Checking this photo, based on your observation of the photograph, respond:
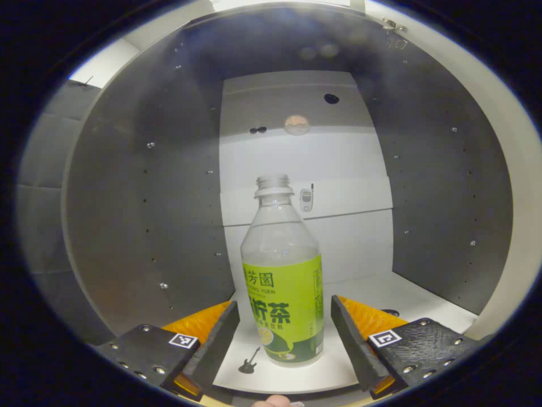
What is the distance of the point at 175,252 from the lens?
0.605 feet

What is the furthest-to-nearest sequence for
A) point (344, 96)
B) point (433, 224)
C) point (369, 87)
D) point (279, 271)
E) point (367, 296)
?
point (344, 96), point (369, 87), point (367, 296), point (433, 224), point (279, 271)

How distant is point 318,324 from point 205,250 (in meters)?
0.205

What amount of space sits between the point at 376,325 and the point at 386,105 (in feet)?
1.329

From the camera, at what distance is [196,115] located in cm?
25.9

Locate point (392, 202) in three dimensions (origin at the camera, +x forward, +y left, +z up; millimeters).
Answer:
(321, -257, 4)

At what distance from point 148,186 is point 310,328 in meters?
0.208

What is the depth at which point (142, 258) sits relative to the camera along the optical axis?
0.129 metres

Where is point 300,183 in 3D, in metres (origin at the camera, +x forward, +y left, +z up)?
(0.346, -0.056, 0.043)

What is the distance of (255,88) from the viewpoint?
0.383 metres

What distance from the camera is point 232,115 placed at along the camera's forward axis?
37.8 cm

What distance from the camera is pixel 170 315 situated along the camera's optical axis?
13.5 cm

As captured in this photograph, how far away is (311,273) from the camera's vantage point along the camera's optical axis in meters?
0.113

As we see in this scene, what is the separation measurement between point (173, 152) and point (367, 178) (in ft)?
1.162

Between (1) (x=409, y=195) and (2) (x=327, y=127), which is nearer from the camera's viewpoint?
(1) (x=409, y=195)

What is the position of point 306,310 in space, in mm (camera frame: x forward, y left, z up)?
(108, -25, -87)

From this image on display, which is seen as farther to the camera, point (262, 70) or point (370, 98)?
point (262, 70)

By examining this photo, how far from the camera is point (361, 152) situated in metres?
0.342

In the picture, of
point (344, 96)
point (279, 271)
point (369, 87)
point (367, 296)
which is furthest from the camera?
point (344, 96)

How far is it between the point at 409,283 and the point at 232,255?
0.361 metres

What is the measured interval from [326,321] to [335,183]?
0.926 ft

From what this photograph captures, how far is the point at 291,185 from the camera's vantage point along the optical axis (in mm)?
347

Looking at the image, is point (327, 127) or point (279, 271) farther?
point (327, 127)
